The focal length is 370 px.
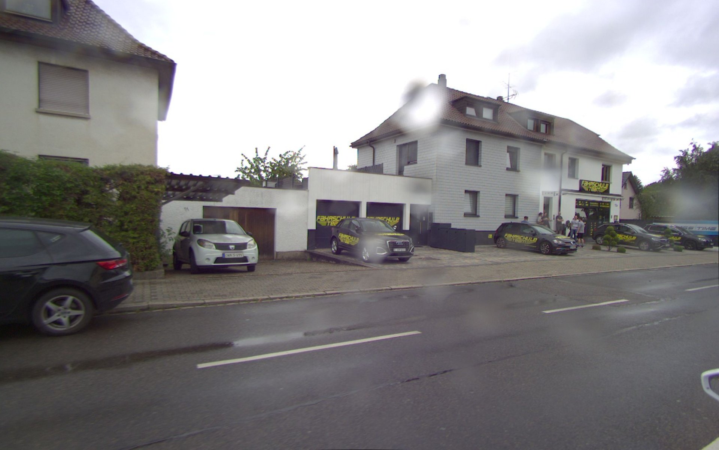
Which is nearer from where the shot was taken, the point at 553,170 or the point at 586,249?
the point at 586,249

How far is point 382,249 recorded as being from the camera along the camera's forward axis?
12540 mm

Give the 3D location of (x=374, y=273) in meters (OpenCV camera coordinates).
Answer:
(0.33, 1.20, 10.04)

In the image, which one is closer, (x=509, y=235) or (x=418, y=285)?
(x=418, y=285)

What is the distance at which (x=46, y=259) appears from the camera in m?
4.75

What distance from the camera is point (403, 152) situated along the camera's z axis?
22539 mm

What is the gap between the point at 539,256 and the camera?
15.3 m

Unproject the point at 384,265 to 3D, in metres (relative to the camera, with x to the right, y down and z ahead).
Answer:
(0.70, 1.14, 11.57)

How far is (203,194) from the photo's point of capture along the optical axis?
12.9 meters

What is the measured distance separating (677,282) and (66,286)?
46.2 feet

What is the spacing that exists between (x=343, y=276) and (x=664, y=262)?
15.8 meters

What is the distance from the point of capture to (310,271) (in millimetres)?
9789

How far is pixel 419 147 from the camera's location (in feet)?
68.8

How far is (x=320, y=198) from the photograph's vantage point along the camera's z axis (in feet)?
56.6

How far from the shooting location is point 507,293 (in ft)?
26.9

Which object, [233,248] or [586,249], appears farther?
[586,249]

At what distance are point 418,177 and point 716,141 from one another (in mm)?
27111

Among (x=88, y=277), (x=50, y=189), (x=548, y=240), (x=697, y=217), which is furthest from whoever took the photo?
(x=697, y=217)

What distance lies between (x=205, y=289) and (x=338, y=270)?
3.82m

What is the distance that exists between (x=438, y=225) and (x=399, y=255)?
21.2ft

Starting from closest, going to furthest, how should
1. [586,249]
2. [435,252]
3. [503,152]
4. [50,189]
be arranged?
[50,189]
[435,252]
[586,249]
[503,152]

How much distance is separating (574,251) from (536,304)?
1316 centimetres

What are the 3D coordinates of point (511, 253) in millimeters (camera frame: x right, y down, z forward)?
(6528, 1097, 16149)
